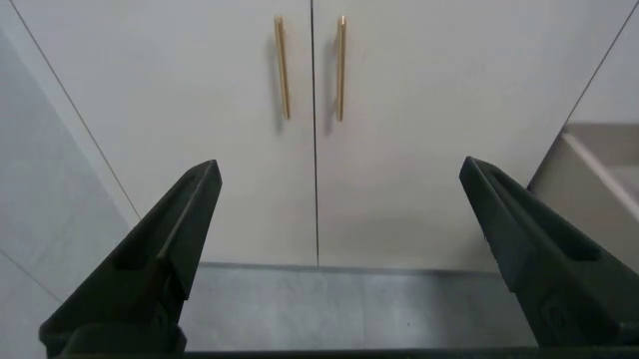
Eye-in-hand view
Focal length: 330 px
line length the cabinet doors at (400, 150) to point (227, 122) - 31.0 cm
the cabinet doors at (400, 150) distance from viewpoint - 58.5 cm
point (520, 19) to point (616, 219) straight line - 31.0 cm
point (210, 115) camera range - 54.6 cm
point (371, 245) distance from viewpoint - 79.4 cm
